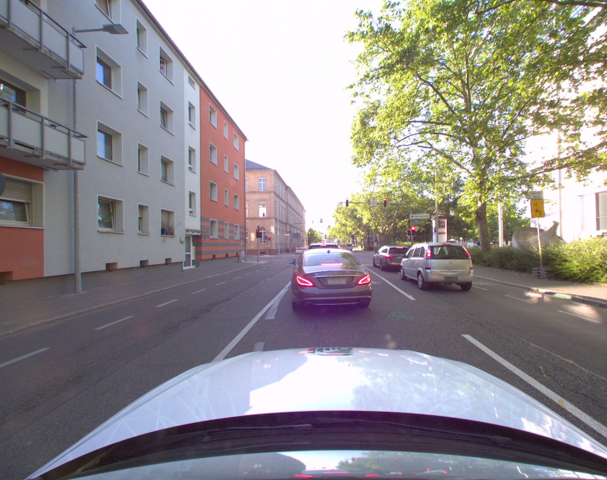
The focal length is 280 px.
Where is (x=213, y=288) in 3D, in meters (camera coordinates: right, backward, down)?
(-3.36, -10.73, 1.81)

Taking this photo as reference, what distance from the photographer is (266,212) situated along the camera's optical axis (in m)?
45.5

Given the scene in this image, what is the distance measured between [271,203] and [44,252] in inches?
1457

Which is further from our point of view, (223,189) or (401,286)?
(223,189)

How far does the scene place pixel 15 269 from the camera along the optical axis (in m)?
8.17

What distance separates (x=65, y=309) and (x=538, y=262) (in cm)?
1602

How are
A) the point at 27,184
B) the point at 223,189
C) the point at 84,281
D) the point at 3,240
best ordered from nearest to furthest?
the point at 3,240 → the point at 27,184 → the point at 84,281 → the point at 223,189

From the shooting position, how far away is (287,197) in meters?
57.7

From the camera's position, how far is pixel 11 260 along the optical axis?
8.10 meters

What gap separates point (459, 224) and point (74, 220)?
52246 millimetres

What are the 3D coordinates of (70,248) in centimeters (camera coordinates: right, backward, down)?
(-758, -976, 29)

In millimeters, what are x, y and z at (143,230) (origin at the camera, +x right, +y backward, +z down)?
(-7458, -13700, -450)

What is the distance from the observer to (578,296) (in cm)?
697

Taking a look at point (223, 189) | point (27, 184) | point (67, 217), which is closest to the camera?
point (27, 184)

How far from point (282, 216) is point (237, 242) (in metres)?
28.2

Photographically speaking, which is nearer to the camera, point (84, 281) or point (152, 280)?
point (84, 281)

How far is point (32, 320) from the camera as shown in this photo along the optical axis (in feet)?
21.3

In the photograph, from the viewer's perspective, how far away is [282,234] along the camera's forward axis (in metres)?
53.6

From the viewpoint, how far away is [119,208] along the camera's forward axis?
39.7 feet

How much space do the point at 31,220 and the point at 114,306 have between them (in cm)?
369

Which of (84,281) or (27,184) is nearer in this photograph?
(27,184)

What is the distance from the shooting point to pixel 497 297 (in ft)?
24.1

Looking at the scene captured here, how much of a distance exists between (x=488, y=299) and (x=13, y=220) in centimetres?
1344
